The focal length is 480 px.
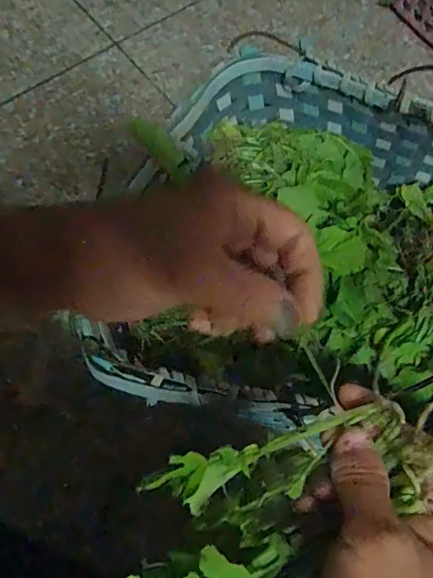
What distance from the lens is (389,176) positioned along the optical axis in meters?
0.629

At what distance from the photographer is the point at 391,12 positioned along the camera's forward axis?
0.830 meters

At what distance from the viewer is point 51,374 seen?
667mm

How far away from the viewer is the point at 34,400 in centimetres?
65.5

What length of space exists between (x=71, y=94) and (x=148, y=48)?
15.6 cm

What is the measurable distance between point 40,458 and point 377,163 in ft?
1.870

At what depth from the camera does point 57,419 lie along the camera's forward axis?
641 millimetres

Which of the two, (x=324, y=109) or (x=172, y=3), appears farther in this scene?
(x=172, y=3)

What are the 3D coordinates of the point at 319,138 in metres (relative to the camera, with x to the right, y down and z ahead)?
(0.141, -0.199, 0.612)

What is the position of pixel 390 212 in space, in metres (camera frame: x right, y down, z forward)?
(0.238, -0.103, 0.610)

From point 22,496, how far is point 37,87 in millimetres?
625

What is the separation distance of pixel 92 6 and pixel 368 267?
72.4cm

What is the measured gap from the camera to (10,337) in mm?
678

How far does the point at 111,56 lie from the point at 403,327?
0.685 meters

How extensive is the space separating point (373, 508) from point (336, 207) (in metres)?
0.442

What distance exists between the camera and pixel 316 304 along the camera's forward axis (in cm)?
20.9

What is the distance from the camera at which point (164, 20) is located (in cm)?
87.2

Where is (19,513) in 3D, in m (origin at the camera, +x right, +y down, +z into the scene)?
(-0.213, 0.253, 0.578)

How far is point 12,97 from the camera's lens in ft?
2.753
